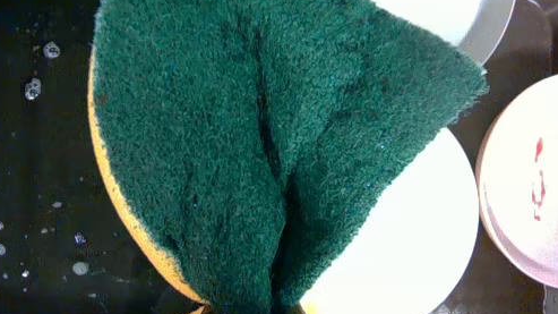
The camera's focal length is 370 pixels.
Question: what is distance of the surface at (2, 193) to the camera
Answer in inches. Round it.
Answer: approx. 10 inches

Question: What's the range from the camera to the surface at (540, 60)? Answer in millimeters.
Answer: approx. 363 millimeters

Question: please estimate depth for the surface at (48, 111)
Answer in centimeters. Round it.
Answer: approx. 25 centimeters

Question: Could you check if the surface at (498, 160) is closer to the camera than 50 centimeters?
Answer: yes

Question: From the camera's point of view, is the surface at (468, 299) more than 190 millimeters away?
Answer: yes

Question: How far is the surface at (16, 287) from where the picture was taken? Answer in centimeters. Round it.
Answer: approx. 24 centimeters

